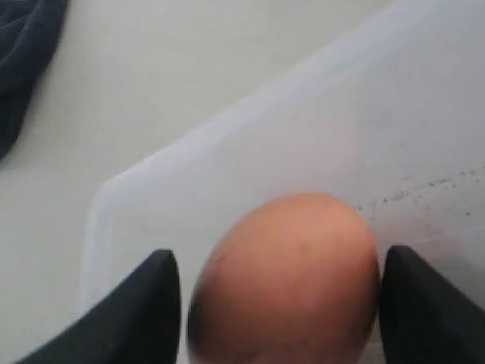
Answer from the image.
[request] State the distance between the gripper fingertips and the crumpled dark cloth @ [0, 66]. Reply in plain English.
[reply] The gap from the gripper tips to the crumpled dark cloth @ [0, 66] is around 374 millimetres.
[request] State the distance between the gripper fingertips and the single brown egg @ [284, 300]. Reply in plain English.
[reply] The gap from the gripper tips to the single brown egg @ [284, 300] is around 21 millimetres.
